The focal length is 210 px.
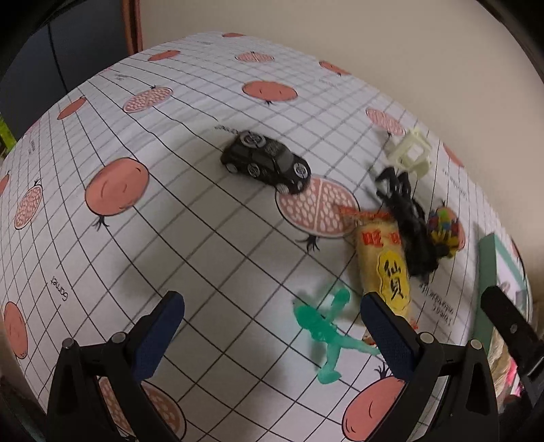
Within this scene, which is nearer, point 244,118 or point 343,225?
point 343,225

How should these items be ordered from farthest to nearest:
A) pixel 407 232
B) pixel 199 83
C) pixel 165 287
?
pixel 199 83 → pixel 407 232 → pixel 165 287

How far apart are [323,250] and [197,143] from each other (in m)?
0.145

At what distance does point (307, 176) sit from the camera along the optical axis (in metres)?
0.154

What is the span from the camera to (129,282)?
11.7 cm

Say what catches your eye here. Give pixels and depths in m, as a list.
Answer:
- multicoloured block toy [444, 231]: 0.137 m
- green figurine [326, 332]: 0.124 m
- yellow snack packet [383, 260]: 0.123 m
- black toy car [267, 162]: 0.143 m

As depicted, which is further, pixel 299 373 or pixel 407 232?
pixel 407 232

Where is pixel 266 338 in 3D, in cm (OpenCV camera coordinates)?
(-0.3, 6.5, 11.8)

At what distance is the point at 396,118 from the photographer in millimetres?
261

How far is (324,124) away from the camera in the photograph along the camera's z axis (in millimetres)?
211

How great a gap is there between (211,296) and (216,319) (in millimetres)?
15

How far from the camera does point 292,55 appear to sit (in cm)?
30.7

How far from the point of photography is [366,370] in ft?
0.378

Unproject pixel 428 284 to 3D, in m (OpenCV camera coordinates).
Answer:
(0.147, 0.047, 0.150)

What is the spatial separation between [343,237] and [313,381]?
4.24 inches

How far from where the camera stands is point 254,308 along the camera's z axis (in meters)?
0.125

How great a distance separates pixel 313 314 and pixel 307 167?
10.9cm

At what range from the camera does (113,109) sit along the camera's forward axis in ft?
0.607
